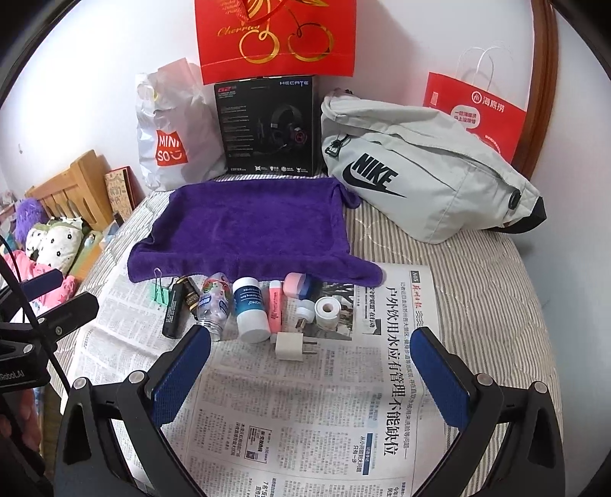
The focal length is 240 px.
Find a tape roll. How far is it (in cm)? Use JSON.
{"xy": [327, 307], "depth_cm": 26.8}
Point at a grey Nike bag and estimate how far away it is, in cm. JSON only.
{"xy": [435, 180], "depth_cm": 29.4}
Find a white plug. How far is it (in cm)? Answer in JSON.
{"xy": [289, 344], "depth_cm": 23.5}
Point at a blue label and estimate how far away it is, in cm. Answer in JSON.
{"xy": [247, 297], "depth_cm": 26.3}
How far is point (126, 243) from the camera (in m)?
0.38
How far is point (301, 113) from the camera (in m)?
0.40
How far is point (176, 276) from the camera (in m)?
0.33
